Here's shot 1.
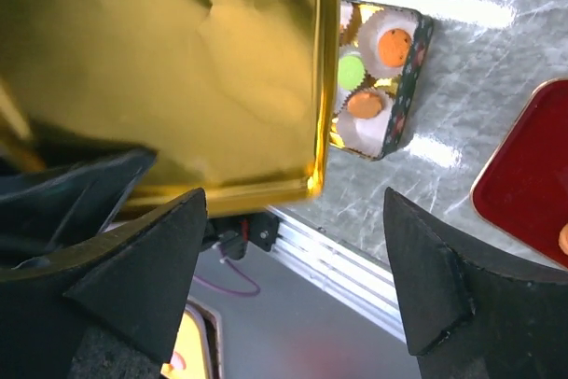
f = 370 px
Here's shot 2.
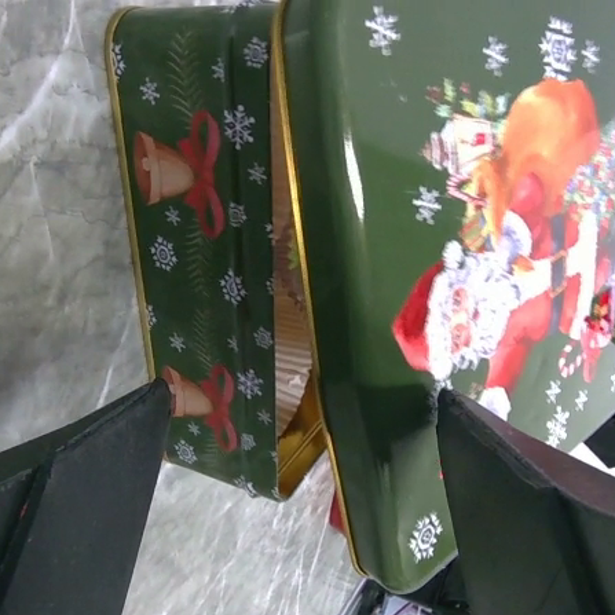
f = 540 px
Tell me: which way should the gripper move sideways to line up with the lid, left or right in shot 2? Right.
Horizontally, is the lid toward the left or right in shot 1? Left.
